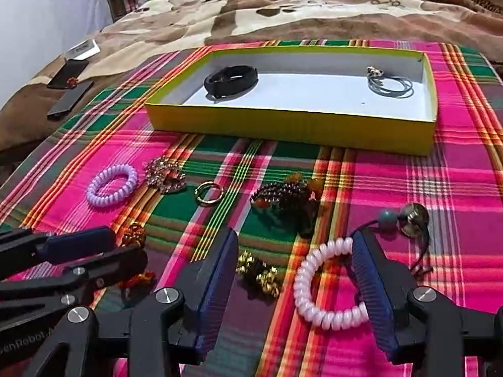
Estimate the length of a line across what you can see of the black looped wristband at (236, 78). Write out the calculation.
Actual size ≈ 6.5 cm
Edge pixels: (205, 89), (257, 72)
Apparent size = sqrt((257 - 205)^2 + (89 - 72)^2) = 55 px
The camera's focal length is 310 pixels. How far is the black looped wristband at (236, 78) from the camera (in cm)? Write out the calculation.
Depth = focal length * actual size / apparent size = 310 * 6.5 / 55 = 36.6 cm
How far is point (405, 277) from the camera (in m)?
0.086
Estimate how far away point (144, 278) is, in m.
0.170
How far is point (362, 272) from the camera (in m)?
0.102
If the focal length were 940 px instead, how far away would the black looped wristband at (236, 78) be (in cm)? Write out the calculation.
Depth = focal length * actual size / apparent size = 940 * 6.5 / 55 = 111.1 cm
